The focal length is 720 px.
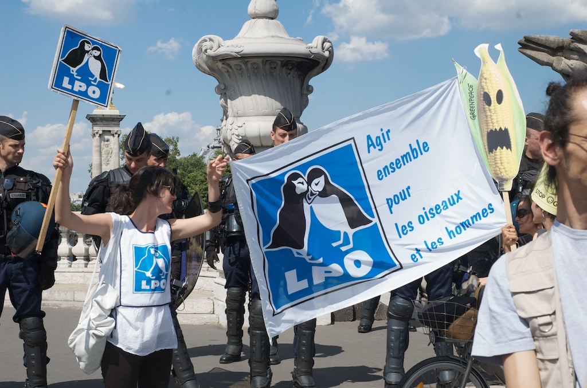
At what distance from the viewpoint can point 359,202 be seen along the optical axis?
446 cm

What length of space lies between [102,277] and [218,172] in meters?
0.88

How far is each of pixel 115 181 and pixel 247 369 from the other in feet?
7.56

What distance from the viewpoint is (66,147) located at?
3.71 meters

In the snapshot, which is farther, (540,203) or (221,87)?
(221,87)

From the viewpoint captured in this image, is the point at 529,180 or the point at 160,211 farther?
the point at 529,180

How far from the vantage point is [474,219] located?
4348 millimetres

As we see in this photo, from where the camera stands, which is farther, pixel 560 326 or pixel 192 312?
pixel 192 312

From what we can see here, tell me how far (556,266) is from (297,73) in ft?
26.0

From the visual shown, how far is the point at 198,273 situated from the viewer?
18.6ft

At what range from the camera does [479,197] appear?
14.3ft

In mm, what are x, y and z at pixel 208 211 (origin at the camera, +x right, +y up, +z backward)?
(-484, -99, -4133)

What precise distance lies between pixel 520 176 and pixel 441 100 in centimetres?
110

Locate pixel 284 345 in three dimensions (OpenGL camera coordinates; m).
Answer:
(-0.10, -1.63, -7.74)

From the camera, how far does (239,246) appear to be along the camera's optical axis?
6.68 metres

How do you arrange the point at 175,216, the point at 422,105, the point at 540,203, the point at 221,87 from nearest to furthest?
the point at 540,203
the point at 422,105
the point at 175,216
the point at 221,87

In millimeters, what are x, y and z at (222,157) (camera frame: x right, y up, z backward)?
(-432, 224, -4398)

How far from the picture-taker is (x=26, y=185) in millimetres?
5289

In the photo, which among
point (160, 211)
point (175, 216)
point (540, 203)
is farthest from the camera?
point (175, 216)

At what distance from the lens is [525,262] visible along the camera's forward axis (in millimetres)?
1634

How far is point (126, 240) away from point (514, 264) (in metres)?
2.44

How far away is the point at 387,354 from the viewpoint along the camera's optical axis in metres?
5.29

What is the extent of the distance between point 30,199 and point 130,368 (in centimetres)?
221
